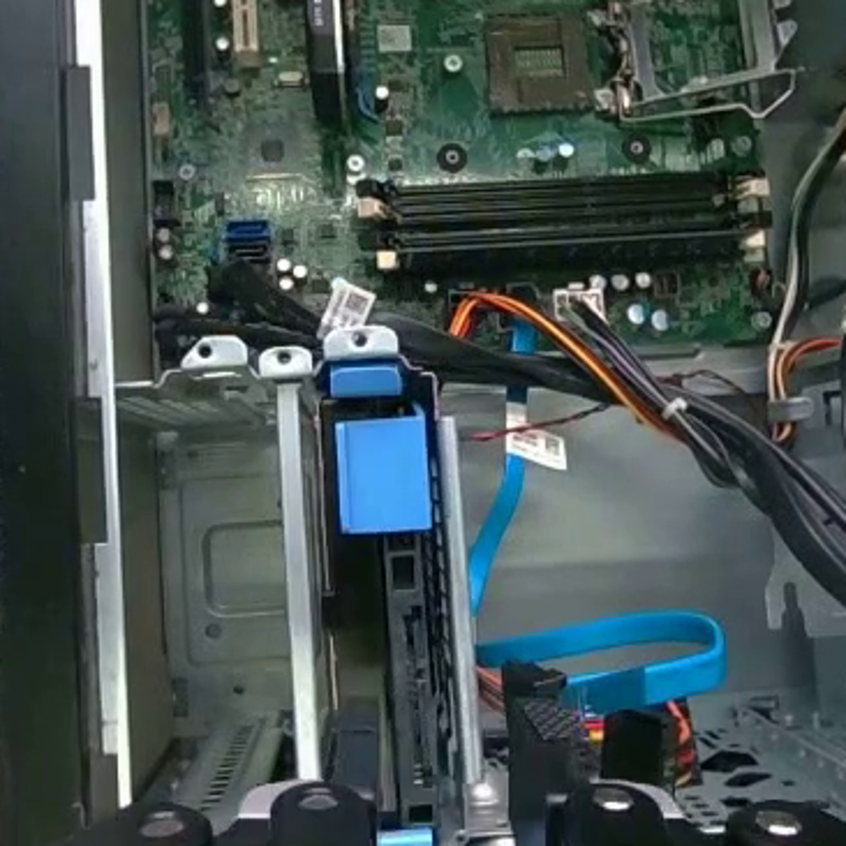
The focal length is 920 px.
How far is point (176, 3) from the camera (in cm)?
37.7
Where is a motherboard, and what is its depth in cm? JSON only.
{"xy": [458, 58], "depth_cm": 37.3}
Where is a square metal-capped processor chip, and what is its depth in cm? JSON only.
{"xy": [537, 52], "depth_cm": 37.7}
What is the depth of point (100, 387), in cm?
20.7
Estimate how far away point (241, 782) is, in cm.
27.8
